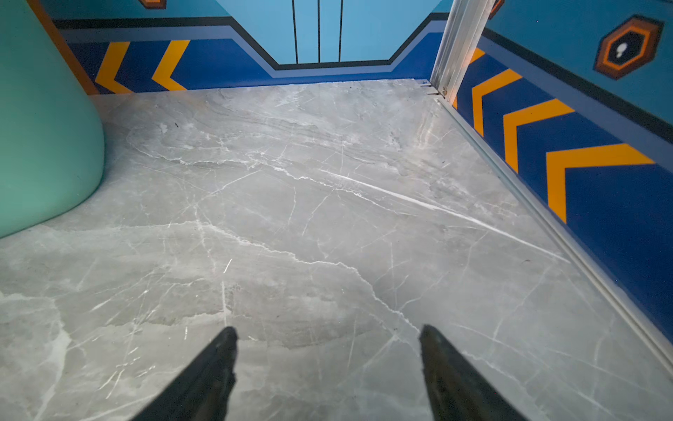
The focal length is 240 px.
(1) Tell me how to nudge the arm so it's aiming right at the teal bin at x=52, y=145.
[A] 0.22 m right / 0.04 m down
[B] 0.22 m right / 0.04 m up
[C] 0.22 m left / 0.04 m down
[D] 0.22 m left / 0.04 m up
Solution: D
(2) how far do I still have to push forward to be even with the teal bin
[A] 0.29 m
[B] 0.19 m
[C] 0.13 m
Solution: C
